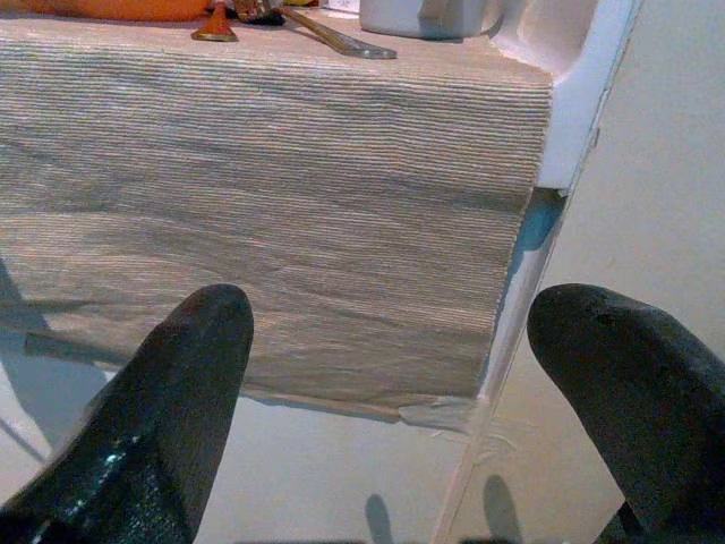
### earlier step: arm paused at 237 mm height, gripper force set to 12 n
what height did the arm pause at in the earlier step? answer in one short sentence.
the arm paused at a height of 237 mm.

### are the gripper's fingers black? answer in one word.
yes

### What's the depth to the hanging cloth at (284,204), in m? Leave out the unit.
0.181

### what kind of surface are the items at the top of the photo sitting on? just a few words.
a ledge covered with ribbed beige fabric

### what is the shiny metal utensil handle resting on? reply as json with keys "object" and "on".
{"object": "metal utensil handle", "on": "ribbed beige cloth"}

